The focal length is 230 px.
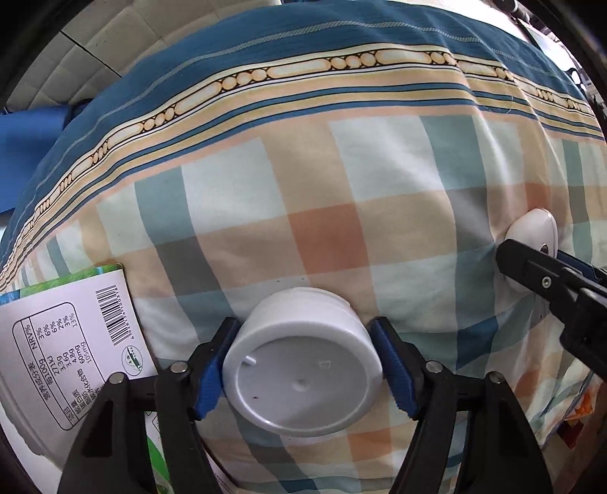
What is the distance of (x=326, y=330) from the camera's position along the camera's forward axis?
0.238ft

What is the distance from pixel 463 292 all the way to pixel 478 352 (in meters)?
0.04

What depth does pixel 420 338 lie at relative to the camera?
104 mm

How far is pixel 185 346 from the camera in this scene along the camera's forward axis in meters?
0.12

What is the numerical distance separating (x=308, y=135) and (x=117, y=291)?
13.4 cm

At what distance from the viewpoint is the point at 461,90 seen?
7.4 centimetres

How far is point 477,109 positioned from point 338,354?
0.13 meters

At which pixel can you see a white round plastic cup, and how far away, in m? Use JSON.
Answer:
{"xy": [302, 357], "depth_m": 0.077}

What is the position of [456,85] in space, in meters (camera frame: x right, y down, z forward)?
(0.076, -0.086, 0.073)

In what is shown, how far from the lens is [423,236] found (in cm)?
9.2

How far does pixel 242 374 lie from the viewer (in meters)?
0.08

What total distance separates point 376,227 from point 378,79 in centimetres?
7.2

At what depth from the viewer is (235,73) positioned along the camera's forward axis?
0.08 m

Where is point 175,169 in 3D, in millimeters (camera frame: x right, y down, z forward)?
(-64, -43, 96)

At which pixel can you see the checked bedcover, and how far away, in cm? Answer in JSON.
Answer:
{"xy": [342, 190], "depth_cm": 9.2}

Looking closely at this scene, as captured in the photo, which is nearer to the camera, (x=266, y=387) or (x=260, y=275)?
(x=266, y=387)

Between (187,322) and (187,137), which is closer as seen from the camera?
(187,137)

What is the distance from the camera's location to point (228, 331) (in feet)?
0.31
